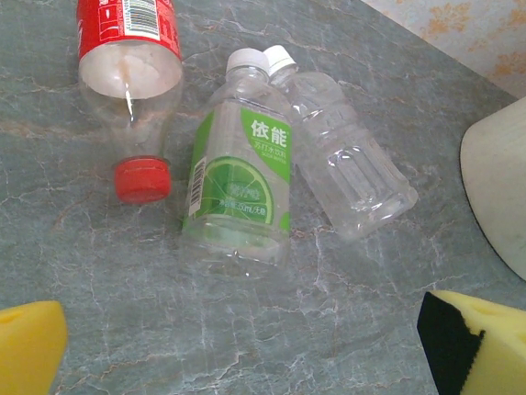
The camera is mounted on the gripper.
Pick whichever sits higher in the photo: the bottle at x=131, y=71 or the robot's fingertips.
The bottle at x=131, y=71
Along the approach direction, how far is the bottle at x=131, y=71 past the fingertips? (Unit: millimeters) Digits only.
134
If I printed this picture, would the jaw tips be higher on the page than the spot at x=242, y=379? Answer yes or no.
Yes
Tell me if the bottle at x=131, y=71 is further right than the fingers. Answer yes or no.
No
